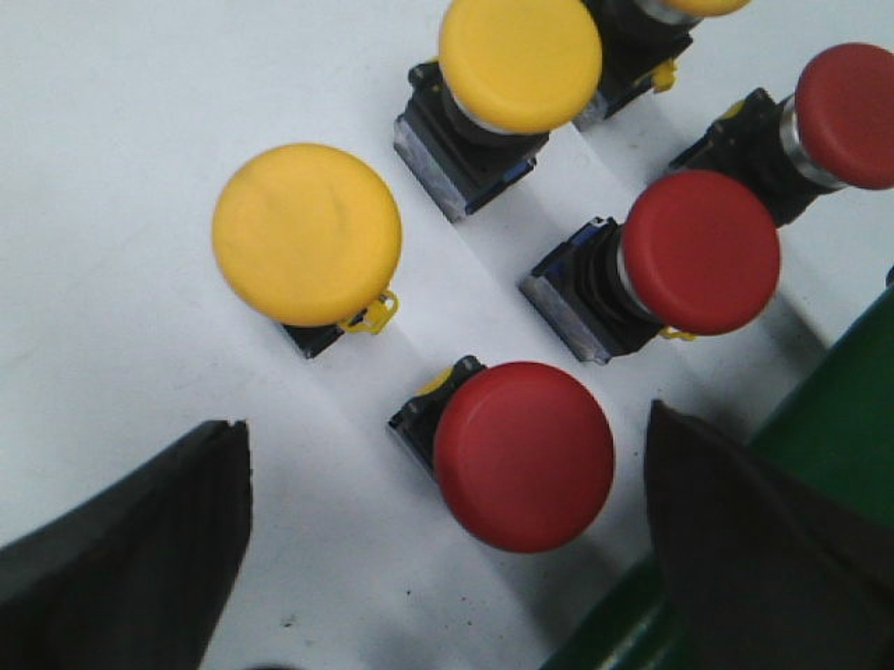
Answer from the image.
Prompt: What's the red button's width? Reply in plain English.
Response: To fit around the red button, the fingers should spread 0.038 m.

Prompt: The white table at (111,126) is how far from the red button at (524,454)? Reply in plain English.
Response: distance from the red button to the white table is roughly 0.158 m

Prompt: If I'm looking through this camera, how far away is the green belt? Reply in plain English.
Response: In this image, the depth of the green belt is roughly 0.164 m.

